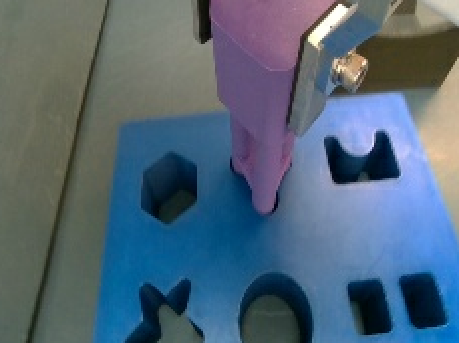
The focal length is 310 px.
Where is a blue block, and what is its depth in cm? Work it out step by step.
Position in the image: (360, 223)
Endpoints: (108, 237), (454, 237)
Span in pixels = 454 - 108 = 346 px
Actual span ≈ 22.5 cm
Depth = focal length · actual span / span in pixels = 310 · 22.5 / 346 = 20.2 cm
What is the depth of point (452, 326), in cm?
17.5
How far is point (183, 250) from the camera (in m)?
0.20
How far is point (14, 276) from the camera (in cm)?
22.6
